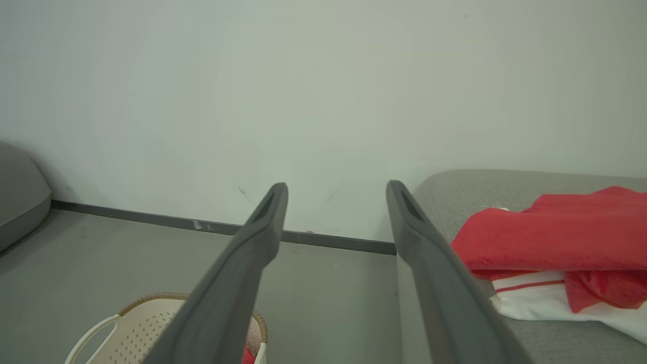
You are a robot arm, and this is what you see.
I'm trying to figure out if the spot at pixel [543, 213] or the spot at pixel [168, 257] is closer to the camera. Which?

the spot at pixel [543, 213]

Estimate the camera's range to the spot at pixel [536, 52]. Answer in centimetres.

40.2 cm

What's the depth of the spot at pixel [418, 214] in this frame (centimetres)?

8.6 cm

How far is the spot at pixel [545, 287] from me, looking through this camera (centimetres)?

21.6 cm

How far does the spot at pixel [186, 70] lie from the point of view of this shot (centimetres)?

56.3 cm

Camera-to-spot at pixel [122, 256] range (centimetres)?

75.4 cm

